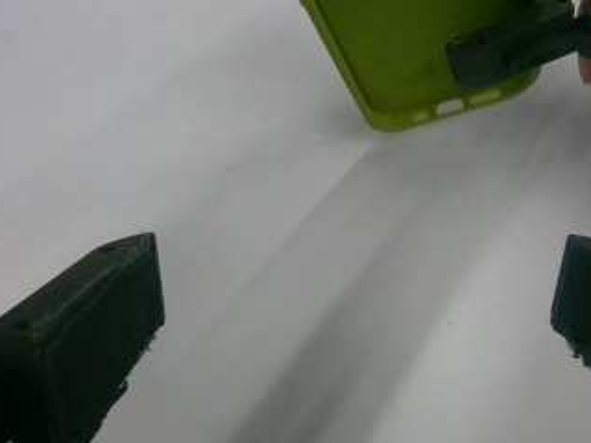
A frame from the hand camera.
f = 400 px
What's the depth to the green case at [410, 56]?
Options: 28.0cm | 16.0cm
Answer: 16.0cm
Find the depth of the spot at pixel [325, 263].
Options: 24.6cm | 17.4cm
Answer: 17.4cm
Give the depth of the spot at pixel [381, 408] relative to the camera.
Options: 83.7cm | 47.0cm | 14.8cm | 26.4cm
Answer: 14.8cm
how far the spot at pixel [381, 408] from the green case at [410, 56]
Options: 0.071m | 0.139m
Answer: 0.139m
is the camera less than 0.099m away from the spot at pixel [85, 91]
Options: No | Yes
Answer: No
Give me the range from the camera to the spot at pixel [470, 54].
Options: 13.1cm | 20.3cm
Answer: 13.1cm
